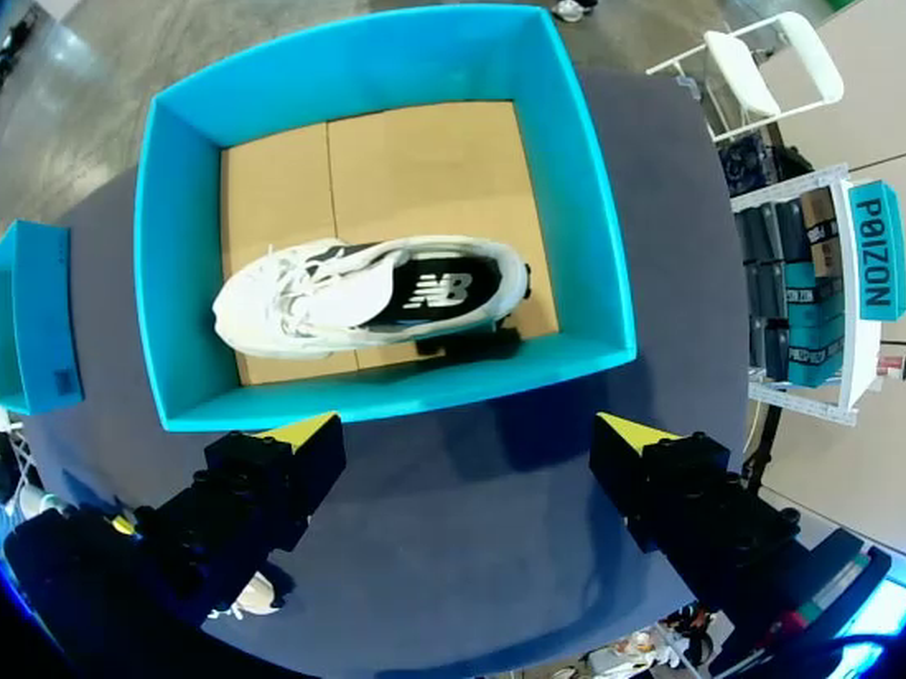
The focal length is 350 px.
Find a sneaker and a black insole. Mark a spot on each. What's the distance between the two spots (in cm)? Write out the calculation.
Sneaker: at (320, 299), depth ≈ 23.8 cm
Black insole: at (437, 290), depth ≈ 29.6 cm
Gap in the image plane ≈ 8.2 cm
Depth gap = 29.6 − 23.8 = 5.8 cm
Total distance = √(gap in the image plane² + depth gap²) = √(8.2² + 5.8²) = 10.0 cm
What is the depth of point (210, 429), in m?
0.188
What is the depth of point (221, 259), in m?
0.316
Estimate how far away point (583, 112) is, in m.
0.221
